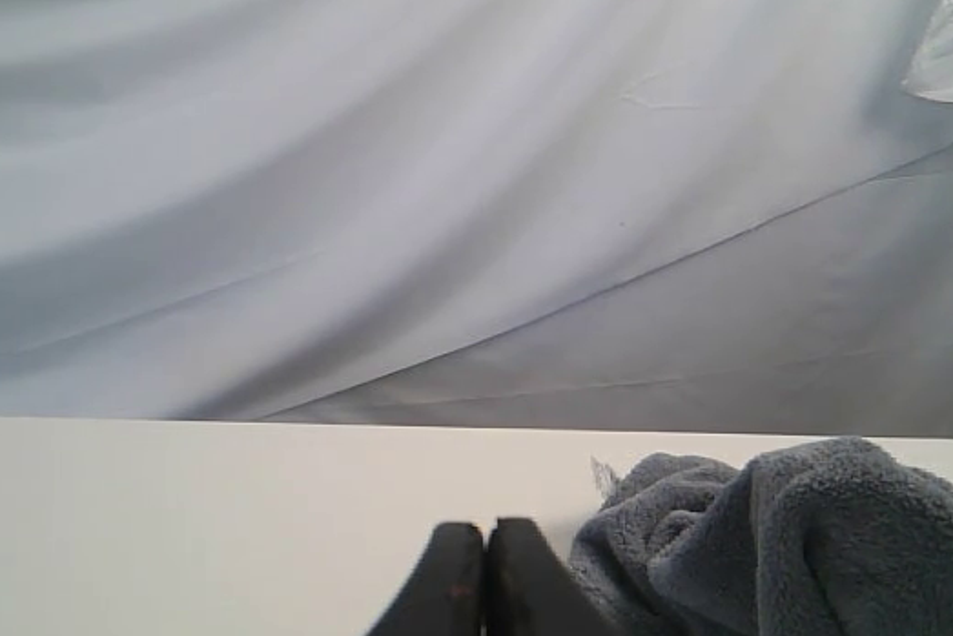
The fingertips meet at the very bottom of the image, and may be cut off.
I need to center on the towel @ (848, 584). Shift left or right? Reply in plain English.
In the photo, the towel @ (848, 584) is found to the right of the gripper.
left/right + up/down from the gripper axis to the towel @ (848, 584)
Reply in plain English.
To line the gripper up with the towel @ (848, 584) in its own frame, it should move 9.1cm right and 5.6cm down.
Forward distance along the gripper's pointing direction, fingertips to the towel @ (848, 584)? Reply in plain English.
The gripper's remaining advance to be level with the towel @ (848, 584) is 9.5cm.
